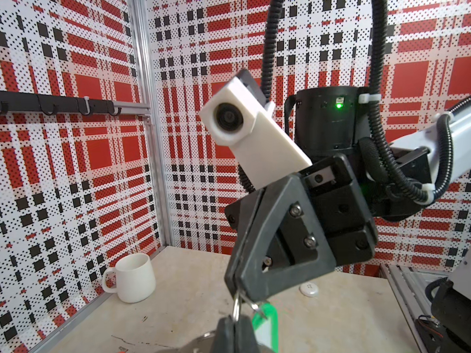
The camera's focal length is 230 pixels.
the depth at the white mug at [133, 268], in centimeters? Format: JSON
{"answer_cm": 60.6}
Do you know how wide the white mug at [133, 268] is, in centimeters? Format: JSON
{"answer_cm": 14.1}
